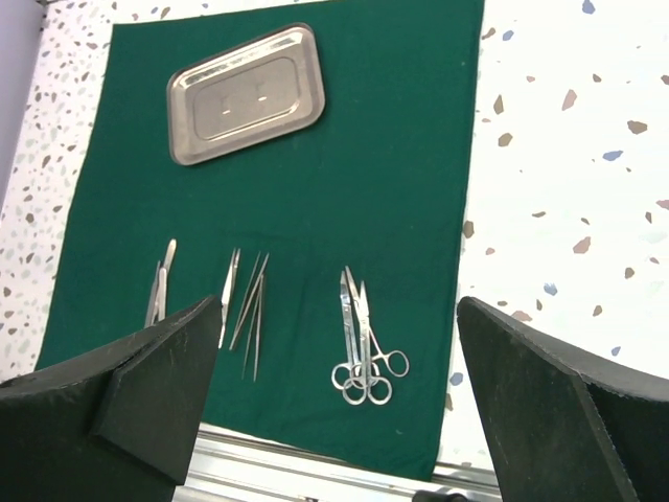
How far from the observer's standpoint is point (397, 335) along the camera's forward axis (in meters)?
0.462

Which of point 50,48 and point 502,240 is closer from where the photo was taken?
point 502,240

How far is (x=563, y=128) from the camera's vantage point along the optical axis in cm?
45.2

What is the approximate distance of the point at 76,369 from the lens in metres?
0.082

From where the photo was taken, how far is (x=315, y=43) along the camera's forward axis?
1.857ft

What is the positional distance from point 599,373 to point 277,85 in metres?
0.582

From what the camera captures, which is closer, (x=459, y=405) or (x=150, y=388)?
(x=150, y=388)

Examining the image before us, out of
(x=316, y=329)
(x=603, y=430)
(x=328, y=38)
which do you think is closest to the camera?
(x=603, y=430)

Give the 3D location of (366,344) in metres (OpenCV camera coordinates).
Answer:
(0.026, 0.098, 0.466)

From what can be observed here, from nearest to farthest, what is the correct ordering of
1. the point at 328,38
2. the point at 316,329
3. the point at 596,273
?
1. the point at 596,273
2. the point at 316,329
3. the point at 328,38

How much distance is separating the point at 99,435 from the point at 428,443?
413 mm

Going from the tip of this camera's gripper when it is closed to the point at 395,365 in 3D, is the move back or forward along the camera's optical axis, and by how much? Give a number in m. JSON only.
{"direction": "forward", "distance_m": 0.307}

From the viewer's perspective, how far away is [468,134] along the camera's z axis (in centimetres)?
48.1

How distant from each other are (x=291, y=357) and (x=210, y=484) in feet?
0.611

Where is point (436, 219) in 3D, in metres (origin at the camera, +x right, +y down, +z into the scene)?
(0.108, -0.044, 0.474)

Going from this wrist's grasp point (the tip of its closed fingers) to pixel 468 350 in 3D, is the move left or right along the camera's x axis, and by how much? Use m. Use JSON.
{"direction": "right", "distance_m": 0.044}

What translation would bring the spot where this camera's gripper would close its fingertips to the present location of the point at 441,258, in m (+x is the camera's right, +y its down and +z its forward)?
(0.112, -0.016, 0.314)

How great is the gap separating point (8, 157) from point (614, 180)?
953 mm

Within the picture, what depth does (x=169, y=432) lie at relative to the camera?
106 mm

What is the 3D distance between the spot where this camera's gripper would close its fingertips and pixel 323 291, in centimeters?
35.2

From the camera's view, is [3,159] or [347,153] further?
[3,159]

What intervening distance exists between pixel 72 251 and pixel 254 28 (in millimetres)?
444

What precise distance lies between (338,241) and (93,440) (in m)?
0.438

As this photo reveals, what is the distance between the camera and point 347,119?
1.750 feet

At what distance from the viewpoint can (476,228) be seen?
461 millimetres

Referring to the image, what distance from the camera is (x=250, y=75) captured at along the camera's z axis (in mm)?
594

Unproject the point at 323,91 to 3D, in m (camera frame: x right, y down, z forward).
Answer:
(-0.026, -0.222, 0.549)
